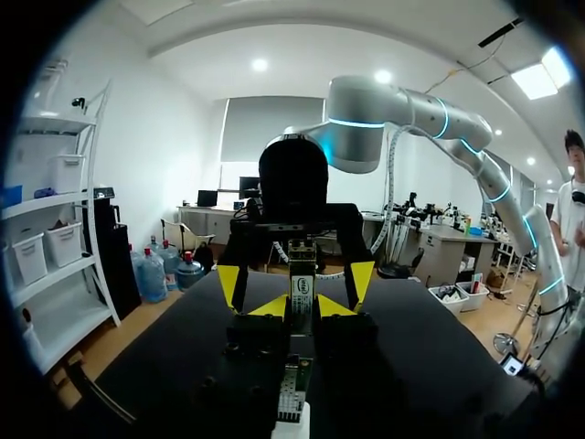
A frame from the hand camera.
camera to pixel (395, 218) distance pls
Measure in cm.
232.5 centimeters
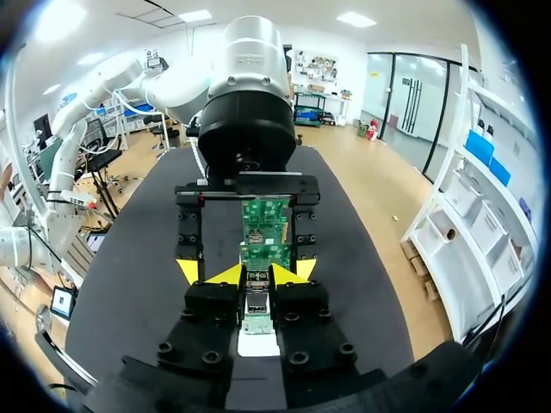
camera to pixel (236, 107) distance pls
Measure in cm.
9.7 centimeters
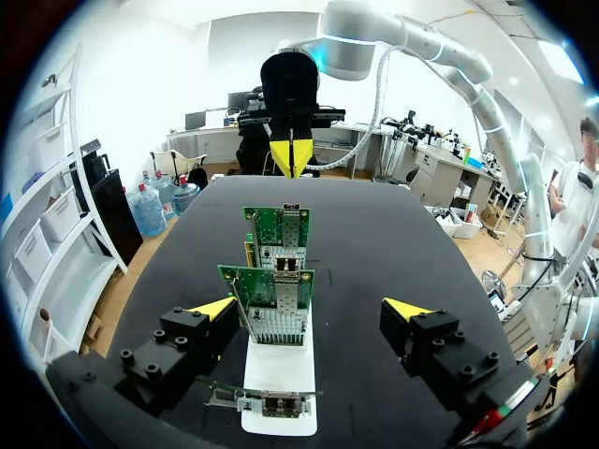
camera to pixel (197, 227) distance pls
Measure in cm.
38.9 centimeters
